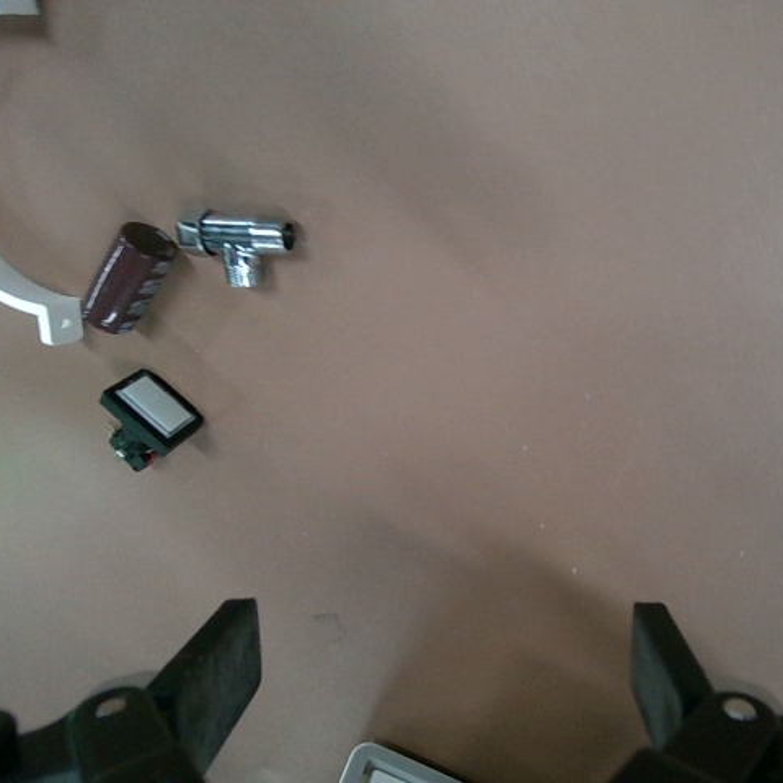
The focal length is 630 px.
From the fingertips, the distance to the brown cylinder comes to 28.5 cm.
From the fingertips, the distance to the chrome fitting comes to 24.4 cm.
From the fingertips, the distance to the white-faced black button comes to 28.4 cm.
